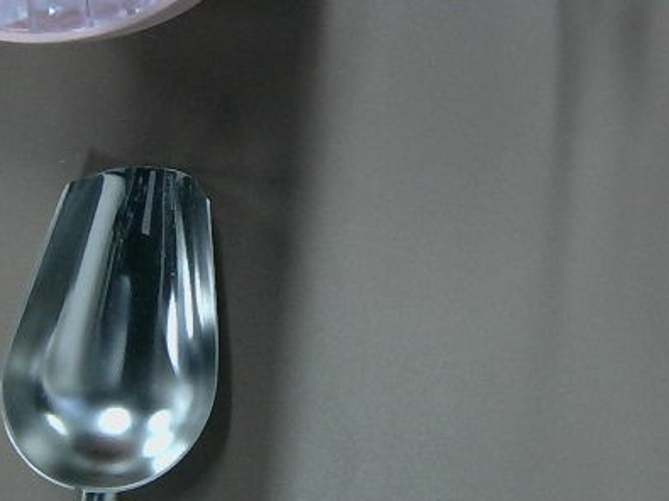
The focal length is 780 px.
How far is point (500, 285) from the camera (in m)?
0.387
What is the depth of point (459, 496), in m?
0.387
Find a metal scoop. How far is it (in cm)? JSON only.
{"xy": [109, 374], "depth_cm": 36.6}
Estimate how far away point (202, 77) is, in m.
0.391
